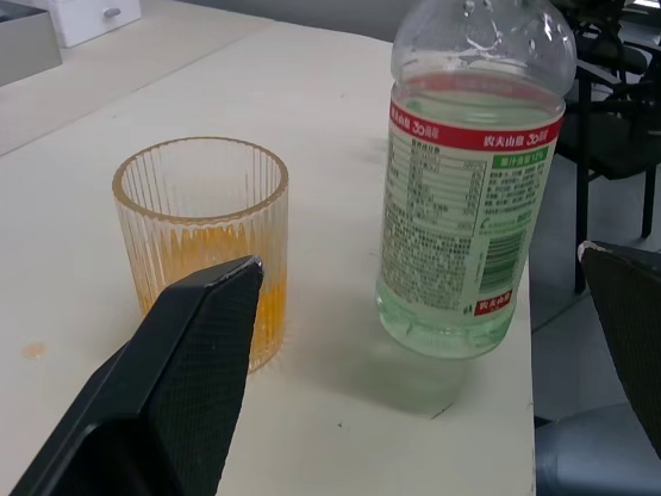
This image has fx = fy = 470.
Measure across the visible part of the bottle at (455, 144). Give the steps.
Actual span ~ 5.9 cm
Opposite edges: (390, 140), (553, 151)
Span in the image = sqrt((553 - 390)**2 + (151 - 140)**2) = 163 px
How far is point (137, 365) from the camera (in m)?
0.061
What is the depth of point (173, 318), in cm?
6.8
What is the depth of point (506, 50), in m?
0.149
